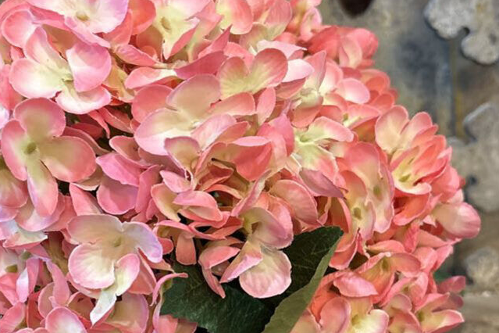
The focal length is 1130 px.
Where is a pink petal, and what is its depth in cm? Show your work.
Position in the image: (41, 186)
Edge pixels: (32, 156), (50, 215)
Apparent size = √((50 − 32)² + (215 − 156)²) = 62 px
Real size ≈ 3.6 cm
Depth = focal length × real size / apparent size = 1130 × 3.6 / 62 = 65.6 cm
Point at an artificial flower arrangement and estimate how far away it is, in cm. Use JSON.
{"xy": [162, 231], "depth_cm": 67.4}
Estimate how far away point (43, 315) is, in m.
0.679
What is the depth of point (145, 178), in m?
0.666
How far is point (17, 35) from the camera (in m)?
0.676
